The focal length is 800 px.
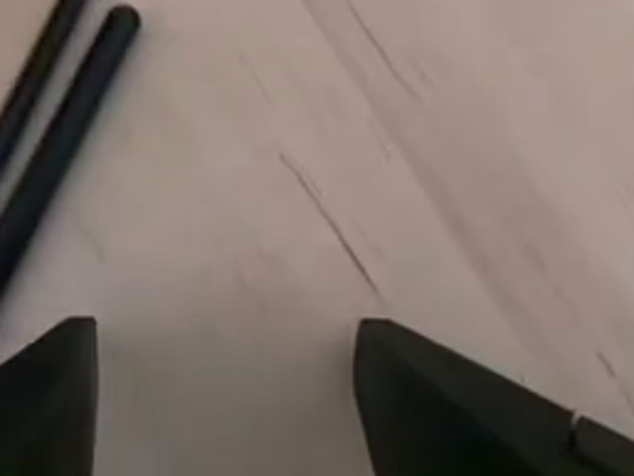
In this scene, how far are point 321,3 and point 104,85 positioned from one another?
0.115 ft

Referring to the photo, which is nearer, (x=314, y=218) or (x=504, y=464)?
(x=504, y=464)

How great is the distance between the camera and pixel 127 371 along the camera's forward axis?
0.110 meters

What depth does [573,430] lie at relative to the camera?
0.077 metres

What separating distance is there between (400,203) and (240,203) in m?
0.023

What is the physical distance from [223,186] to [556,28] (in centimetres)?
5.5

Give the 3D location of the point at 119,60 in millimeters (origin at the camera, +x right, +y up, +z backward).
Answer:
(-29, 26, -115)

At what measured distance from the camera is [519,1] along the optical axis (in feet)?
0.414

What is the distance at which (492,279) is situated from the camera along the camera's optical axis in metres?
0.119

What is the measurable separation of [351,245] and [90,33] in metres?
0.050

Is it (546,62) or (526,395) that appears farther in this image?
(546,62)

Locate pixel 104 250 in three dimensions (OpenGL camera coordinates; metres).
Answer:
(-0.031, -0.002, -0.112)

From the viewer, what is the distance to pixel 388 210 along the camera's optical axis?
11.8 cm

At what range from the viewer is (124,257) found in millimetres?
112

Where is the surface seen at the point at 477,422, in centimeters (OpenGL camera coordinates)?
(1.4, -1.7, -7.8)

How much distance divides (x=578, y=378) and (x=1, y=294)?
0.266 feet

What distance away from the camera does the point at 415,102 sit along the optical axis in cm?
12.2

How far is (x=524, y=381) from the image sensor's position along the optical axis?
117 millimetres

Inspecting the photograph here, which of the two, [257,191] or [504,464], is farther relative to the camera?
[257,191]

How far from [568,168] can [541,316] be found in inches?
0.86

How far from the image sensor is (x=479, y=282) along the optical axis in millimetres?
119
